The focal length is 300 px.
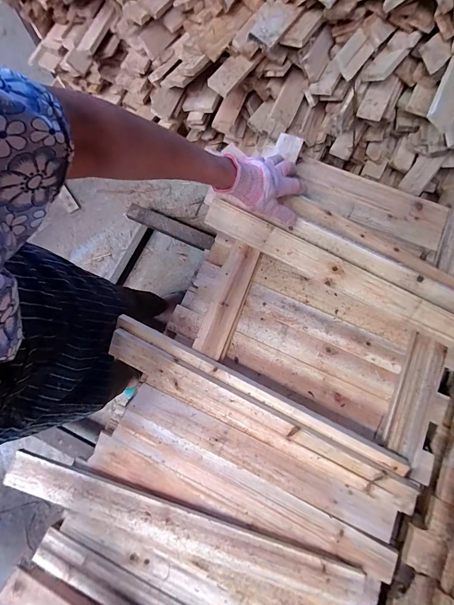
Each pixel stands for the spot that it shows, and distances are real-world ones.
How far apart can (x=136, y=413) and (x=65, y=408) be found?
20.6cm

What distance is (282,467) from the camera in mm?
507

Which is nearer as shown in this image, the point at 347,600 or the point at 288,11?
the point at 347,600

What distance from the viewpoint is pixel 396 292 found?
517 mm

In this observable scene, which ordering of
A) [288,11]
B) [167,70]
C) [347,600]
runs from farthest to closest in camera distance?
[167,70]
[288,11]
[347,600]

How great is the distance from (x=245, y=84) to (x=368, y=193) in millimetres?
436

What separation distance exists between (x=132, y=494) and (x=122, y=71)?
101.8 cm

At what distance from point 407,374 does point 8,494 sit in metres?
1.418

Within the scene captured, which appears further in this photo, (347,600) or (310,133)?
(310,133)

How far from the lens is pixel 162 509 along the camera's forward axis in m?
0.480

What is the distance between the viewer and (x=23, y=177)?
235 millimetres

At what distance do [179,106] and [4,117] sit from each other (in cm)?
77.4

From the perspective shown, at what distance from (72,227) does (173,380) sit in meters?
1.106

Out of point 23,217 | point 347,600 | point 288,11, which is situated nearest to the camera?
point 23,217

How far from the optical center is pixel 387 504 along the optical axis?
48.1 centimetres

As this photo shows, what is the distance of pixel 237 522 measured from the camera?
0.482 meters

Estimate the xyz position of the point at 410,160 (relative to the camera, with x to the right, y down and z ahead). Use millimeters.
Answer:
(460, -355, 749)

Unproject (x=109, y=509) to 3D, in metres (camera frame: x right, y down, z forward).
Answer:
(-0.188, 0.332, 0.479)

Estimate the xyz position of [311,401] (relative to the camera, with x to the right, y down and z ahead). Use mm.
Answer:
(150, 176, 532)

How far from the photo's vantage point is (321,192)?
0.635 meters

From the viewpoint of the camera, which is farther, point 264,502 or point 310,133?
point 310,133

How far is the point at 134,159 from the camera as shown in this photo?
1.133 ft

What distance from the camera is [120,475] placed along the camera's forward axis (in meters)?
0.504
